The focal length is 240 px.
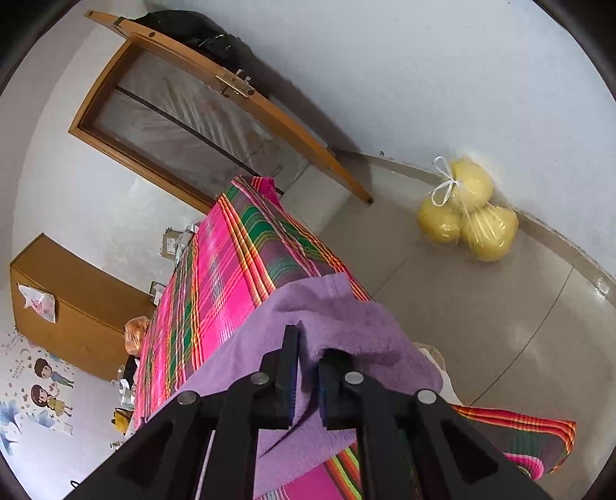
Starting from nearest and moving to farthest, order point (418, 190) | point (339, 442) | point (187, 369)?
1. point (339, 442)
2. point (187, 369)
3. point (418, 190)

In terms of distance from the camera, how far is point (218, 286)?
12.61 inches

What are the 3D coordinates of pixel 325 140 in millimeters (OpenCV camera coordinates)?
(162, -1016, 1651)

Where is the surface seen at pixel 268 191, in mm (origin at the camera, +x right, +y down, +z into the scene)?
(-107, -230, 662)

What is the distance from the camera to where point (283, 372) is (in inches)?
3.14

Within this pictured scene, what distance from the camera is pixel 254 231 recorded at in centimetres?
30.9

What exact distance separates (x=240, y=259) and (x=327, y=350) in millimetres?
229

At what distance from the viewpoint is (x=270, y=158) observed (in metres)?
1.90

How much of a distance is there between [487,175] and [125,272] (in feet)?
8.14

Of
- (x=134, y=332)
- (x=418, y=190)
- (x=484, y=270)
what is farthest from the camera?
(x=134, y=332)

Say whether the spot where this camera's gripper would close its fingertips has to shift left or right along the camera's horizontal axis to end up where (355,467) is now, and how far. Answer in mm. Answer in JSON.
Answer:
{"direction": "right", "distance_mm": 26}

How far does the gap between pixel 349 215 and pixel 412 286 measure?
63.1 cm

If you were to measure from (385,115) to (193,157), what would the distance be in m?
1.58

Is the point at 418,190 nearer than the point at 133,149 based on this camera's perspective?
Yes

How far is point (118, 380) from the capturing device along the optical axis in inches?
42.94

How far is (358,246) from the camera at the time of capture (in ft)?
3.84

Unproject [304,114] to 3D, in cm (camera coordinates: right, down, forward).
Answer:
(-0.3, -106.7, 137.0)

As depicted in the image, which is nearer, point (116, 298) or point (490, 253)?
point (490, 253)

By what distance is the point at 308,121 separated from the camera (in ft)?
4.87

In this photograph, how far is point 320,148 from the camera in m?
0.99

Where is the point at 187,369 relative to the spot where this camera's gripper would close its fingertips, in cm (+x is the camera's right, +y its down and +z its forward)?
(-17.2, 10.8, 16.2)

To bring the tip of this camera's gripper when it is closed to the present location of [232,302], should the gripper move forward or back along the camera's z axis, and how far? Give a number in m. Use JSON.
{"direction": "forward", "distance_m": 0.134}

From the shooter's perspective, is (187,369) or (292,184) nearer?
(187,369)

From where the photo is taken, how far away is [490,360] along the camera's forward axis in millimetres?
517

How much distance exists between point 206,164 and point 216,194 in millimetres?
282

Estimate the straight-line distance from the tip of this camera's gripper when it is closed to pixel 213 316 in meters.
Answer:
0.20

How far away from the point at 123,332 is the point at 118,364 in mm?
428
